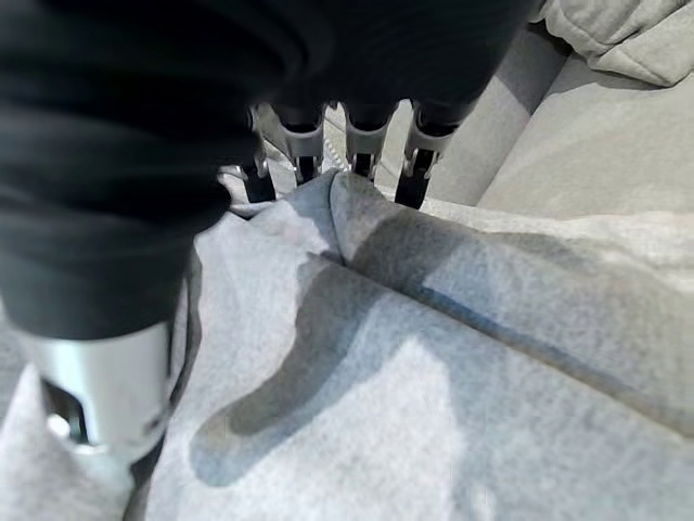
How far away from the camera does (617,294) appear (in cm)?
8.6

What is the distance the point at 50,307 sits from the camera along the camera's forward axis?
52 millimetres

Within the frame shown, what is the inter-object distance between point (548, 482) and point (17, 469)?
131 mm

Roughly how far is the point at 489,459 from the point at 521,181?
0.389 m

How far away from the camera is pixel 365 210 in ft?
0.358

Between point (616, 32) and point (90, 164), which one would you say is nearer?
point (90, 164)

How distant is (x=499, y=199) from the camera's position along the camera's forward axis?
1.348ft

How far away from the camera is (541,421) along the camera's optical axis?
0.080 metres

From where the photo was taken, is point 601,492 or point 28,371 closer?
point 601,492

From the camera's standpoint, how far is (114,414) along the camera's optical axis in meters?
0.067

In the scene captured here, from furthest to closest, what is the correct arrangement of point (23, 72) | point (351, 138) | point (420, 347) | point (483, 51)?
1. point (351, 138)
2. point (420, 347)
3. point (483, 51)
4. point (23, 72)

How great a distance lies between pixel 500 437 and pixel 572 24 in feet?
1.346

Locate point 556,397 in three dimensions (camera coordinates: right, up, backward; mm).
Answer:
(53, -28, -80)

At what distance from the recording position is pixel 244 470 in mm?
91

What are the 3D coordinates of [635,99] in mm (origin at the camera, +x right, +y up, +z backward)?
(271, 158, -302)

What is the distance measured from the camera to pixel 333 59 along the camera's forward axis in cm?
6.3

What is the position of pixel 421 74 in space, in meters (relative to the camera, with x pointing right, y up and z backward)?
(0.019, 0.042, -0.071)

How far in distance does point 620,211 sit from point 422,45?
0.285 meters

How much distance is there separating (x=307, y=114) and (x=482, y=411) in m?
0.098

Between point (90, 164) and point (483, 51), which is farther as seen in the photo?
point (483, 51)

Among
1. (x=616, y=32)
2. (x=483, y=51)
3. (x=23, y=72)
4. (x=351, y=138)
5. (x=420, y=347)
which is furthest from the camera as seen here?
(x=616, y=32)

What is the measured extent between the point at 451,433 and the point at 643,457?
0.126 ft

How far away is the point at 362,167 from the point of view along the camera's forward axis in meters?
0.152
